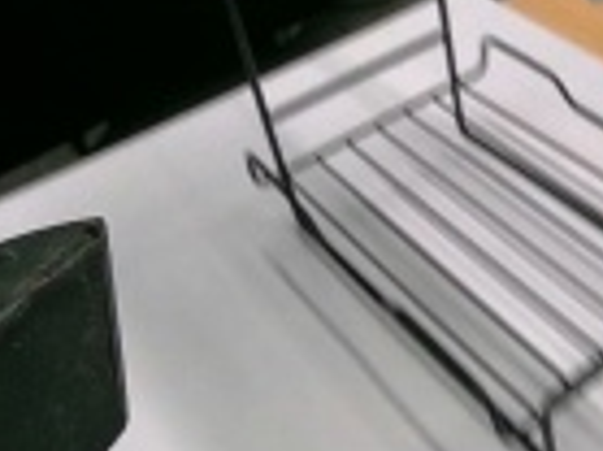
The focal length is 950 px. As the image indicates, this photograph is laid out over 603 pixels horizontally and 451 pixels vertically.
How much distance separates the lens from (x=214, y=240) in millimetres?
497

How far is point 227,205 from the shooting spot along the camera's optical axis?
515 millimetres

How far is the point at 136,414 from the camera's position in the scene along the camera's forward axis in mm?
421

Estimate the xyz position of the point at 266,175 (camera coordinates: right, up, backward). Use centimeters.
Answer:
(-1.7, 2.7, -52.3)

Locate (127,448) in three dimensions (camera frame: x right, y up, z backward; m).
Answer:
(-0.068, -0.091, -0.408)

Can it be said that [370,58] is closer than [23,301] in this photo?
No

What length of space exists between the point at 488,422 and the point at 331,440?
0.063 metres

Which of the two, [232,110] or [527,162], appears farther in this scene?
[232,110]

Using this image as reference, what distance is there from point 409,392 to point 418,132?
18.2 centimetres

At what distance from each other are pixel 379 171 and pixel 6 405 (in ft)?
1.421

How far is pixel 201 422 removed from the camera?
1.340 feet

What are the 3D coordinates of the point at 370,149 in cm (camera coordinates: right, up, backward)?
(3.9, 4.2, -52.2)

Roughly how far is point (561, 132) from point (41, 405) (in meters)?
0.449

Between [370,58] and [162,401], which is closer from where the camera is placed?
[162,401]

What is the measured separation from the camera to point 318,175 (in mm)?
518

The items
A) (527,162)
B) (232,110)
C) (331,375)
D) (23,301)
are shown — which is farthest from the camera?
(232,110)

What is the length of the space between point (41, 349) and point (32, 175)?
162.3 cm

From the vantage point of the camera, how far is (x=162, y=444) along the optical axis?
1.332 feet

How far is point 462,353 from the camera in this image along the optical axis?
1.315 feet

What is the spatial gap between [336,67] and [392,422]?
27.6cm

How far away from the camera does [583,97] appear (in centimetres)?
51.6

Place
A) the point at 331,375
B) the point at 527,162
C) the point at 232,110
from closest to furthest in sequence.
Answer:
the point at 331,375
the point at 527,162
the point at 232,110

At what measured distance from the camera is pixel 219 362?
43.2cm
